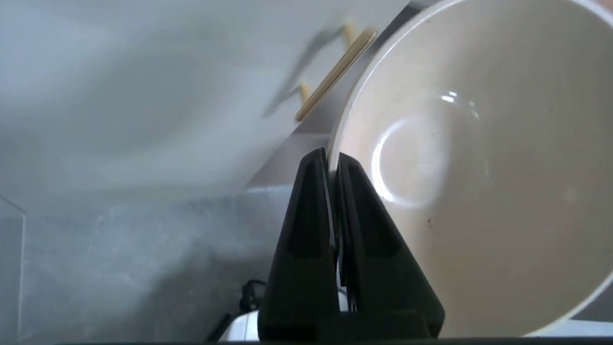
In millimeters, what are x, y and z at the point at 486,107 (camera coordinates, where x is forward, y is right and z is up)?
(165, 94, 34)

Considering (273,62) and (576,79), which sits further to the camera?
(273,62)

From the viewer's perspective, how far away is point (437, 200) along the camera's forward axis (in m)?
0.18

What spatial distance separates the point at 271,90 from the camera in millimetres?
347

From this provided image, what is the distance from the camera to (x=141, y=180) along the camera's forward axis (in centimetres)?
52.6

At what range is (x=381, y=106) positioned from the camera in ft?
0.49

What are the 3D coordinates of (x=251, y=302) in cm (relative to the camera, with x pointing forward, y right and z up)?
(61.2, -10.7, -25.3)

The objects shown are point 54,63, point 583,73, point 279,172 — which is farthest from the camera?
point 279,172

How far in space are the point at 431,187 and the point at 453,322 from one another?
6.8cm

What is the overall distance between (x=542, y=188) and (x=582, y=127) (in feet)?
0.11

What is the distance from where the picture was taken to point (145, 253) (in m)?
0.74

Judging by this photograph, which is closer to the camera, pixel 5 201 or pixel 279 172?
pixel 5 201

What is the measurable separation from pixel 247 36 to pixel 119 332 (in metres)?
0.71

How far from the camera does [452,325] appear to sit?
144 millimetres

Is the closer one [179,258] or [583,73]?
[583,73]

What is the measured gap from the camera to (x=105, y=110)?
31.1 cm

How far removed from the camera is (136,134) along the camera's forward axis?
1.220 ft

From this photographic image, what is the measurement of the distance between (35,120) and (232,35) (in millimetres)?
213

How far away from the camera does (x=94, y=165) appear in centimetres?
42.5

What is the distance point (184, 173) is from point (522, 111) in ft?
1.63

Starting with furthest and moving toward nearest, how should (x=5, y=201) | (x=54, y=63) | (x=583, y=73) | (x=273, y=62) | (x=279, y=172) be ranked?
1. (x=279, y=172)
2. (x=5, y=201)
3. (x=273, y=62)
4. (x=54, y=63)
5. (x=583, y=73)

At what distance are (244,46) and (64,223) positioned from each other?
2.198 ft

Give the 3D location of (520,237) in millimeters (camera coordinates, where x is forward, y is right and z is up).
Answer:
(163, 112, -34)
